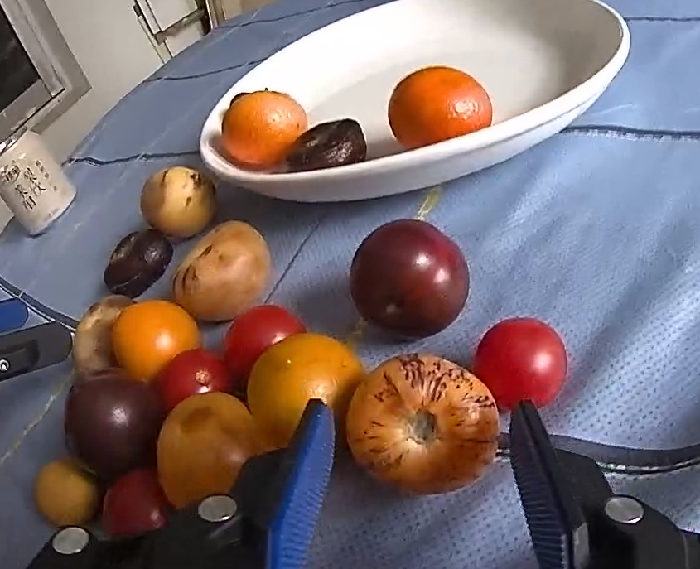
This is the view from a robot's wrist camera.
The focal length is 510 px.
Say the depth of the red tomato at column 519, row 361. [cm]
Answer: Depth: 13 cm.
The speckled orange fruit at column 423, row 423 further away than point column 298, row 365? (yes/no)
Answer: No.
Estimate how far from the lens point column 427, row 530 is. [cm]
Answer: Estimated at 13 cm.
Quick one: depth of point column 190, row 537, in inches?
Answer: Approximately 3 in.
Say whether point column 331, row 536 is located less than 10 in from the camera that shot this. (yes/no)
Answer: Yes.
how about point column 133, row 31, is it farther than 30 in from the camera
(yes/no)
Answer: Yes.
